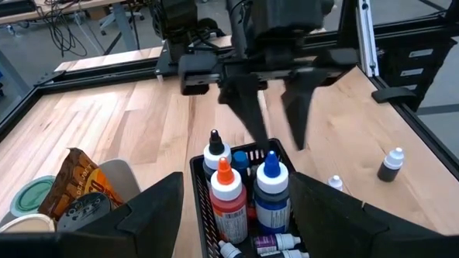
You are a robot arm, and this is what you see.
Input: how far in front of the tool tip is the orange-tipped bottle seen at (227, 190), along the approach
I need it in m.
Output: roughly 0.090 metres
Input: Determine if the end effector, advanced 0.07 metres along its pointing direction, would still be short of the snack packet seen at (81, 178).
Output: yes
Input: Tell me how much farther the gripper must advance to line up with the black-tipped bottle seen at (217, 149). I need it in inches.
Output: roughly 5.1 inches
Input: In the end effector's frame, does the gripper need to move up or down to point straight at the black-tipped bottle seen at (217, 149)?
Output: down
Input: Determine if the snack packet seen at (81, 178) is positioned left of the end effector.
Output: yes
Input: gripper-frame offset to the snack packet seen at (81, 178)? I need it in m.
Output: left: 0.141 metres / down: 0.062 metres / forward: 0.121 metres
